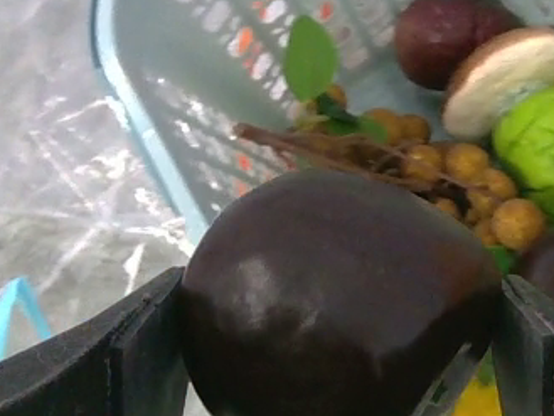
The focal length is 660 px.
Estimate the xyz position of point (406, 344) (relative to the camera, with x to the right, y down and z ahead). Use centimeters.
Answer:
(2.3, 2.4, 11.4)

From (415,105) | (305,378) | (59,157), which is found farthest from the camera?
(59,157)

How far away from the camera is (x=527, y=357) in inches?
4.24

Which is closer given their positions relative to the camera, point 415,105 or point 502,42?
point 502,42

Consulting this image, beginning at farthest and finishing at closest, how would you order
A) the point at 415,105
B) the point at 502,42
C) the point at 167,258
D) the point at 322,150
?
the point at 167,258 → the point at 415,105 → the point at 502,42 → the point at 322,150

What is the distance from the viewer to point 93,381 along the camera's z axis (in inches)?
3.68

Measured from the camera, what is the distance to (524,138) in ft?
0.965

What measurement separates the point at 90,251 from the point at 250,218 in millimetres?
351

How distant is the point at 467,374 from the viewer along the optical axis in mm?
129

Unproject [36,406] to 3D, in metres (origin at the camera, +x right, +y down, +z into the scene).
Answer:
(-0.027, 0.023, 0.081)

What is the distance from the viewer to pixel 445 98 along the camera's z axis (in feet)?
1.055

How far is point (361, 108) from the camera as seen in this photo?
0.398 m

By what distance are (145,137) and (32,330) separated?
16.8cm

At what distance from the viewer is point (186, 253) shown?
1.406ft

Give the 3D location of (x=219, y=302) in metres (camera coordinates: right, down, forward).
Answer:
(-0.010, 0.017, 0.122)

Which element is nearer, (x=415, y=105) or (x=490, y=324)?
(x=490, y=324)

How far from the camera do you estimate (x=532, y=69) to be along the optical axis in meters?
0.302

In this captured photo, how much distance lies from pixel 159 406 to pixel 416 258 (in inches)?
2.08

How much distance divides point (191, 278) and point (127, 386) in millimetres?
31

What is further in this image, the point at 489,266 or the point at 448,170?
the point at 448,170

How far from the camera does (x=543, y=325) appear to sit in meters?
0.102

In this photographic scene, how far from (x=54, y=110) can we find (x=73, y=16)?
0.075m

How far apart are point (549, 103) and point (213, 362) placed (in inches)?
9.14
